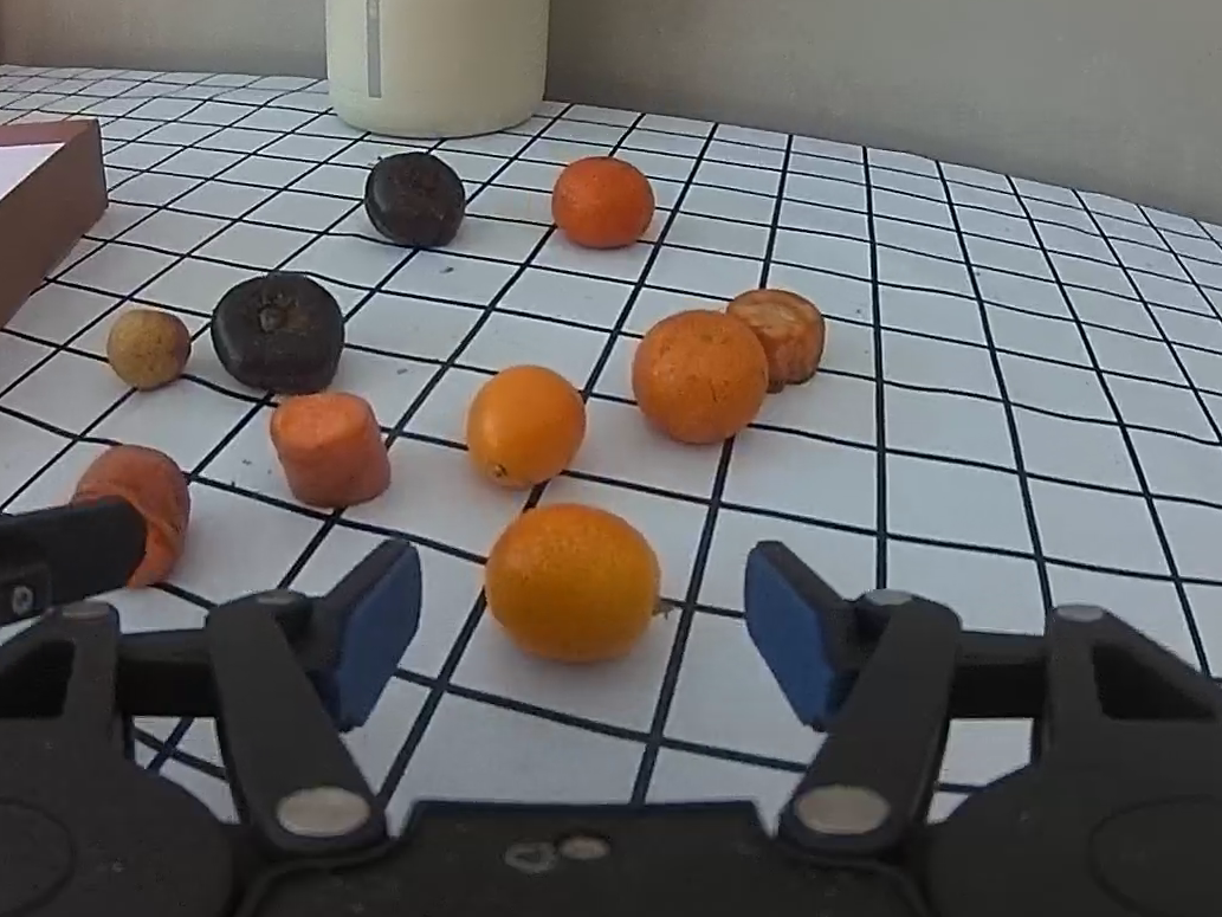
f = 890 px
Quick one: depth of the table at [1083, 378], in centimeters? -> 30.4cm.
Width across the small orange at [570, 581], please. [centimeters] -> 3.8cm.
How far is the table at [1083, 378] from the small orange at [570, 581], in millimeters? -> 236mm.
